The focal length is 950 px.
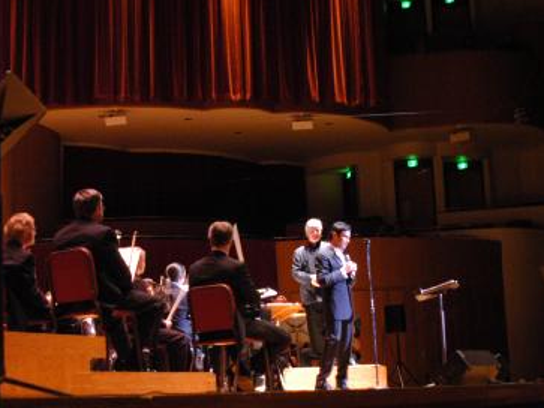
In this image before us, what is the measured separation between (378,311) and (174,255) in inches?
132

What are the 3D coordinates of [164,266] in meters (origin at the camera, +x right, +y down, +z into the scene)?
(-1.51, 0.87, 13.24)

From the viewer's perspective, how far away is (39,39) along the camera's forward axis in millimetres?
12150

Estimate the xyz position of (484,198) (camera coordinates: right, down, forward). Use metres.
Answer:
(3.90, -0.09, 17.87)

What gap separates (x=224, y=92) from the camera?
13054 millimetres

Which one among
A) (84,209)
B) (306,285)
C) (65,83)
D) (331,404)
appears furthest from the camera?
(65,83)

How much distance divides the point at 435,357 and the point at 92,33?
728 cm

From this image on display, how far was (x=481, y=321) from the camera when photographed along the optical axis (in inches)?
624

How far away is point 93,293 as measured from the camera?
5244 millimetres

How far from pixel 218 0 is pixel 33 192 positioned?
366cm

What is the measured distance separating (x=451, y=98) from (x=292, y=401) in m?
13.0

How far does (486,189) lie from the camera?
58.7 ft

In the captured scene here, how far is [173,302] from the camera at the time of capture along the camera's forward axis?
830 centimetres

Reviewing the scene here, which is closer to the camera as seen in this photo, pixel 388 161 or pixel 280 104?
pixel 280 104

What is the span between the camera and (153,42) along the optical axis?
12.7 meters

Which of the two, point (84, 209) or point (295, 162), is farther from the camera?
point (295, 162)

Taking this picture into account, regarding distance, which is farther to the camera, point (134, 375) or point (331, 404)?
point (134, 375)

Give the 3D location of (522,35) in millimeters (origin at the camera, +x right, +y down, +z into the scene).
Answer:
(4359, -2938, 17173)

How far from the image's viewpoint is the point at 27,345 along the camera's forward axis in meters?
4.41

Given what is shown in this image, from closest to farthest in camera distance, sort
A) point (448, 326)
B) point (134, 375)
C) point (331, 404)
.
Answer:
point (331, 404) < point (134, 375) < point (448, 326)

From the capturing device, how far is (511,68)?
16.3 metres

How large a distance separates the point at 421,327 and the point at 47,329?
1004 centimetres

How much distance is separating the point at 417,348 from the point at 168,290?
7.44 meters
